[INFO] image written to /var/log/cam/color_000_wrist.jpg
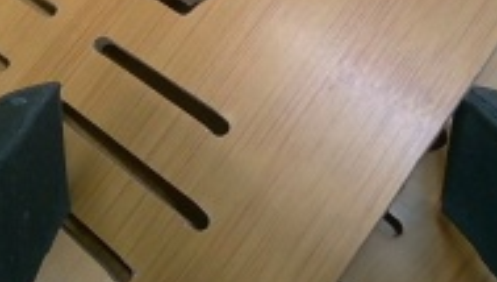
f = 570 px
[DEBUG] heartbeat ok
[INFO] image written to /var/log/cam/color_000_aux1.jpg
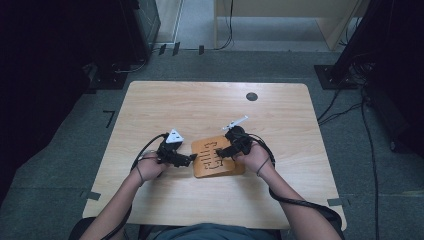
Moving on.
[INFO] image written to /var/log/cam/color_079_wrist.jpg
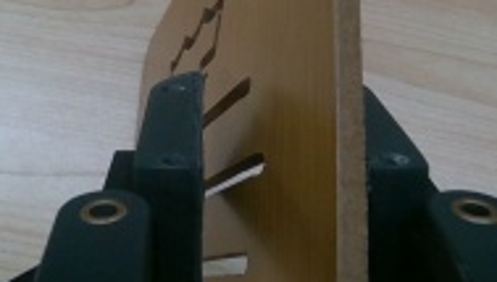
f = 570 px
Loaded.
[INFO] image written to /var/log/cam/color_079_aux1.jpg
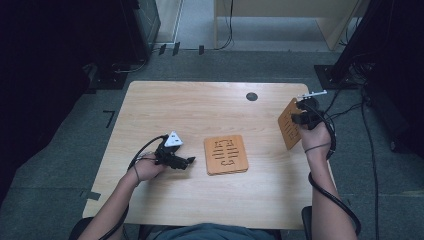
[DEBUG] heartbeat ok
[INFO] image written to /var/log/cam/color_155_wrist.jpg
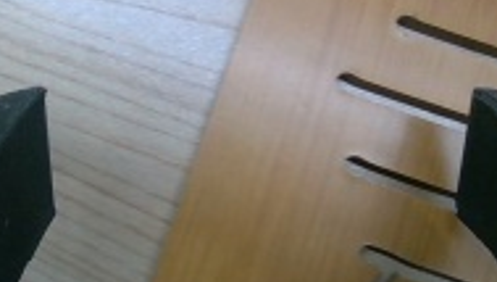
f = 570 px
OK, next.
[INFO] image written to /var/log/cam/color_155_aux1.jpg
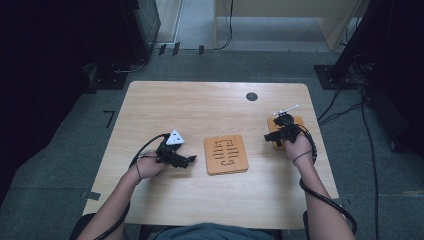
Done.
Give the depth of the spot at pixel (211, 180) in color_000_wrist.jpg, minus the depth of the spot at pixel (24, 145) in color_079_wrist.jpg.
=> -4.1 inches.
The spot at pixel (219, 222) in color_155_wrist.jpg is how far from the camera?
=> 4.4 inches.
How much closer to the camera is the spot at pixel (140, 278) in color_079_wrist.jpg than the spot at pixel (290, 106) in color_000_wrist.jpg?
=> 1.2 inches.
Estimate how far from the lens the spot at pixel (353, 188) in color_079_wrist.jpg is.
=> 2.7 inches.
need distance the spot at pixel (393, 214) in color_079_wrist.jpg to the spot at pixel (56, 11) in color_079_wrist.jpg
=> 6.8 inches.
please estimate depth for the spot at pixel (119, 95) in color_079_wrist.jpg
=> 8.1 inches.
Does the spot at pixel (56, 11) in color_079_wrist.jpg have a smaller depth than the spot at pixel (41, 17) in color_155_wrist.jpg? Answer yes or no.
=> No.
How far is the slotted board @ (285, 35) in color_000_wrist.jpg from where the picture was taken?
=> 3.7 inches.
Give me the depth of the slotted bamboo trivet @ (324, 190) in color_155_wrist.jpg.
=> 4.5 inches.
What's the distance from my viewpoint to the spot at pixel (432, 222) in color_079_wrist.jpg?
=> 2.9 inches.
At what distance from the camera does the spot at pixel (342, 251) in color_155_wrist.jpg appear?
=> 4.4 inches.
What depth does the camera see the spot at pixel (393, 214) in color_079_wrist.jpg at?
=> 3.1 inches.
